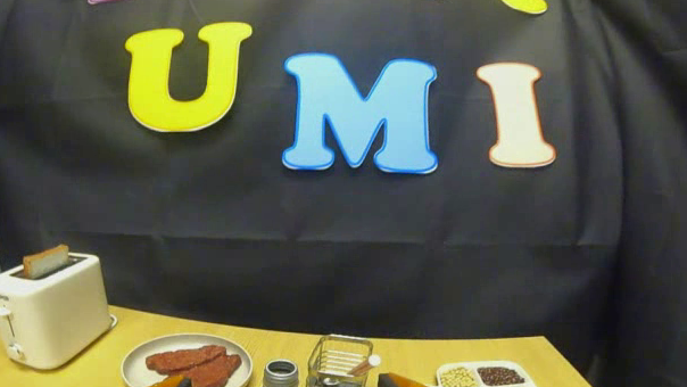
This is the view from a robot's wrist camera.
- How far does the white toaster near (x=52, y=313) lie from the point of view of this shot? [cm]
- Approx. 41.3 cm
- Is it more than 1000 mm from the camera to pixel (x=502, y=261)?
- No
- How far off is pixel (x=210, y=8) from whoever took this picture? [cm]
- Approx. 77.8 cm
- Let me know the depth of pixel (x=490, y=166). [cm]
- Approx. 74.2 cm
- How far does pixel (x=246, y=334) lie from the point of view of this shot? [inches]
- Approx. 23.8 in
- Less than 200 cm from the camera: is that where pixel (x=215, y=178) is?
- Yes
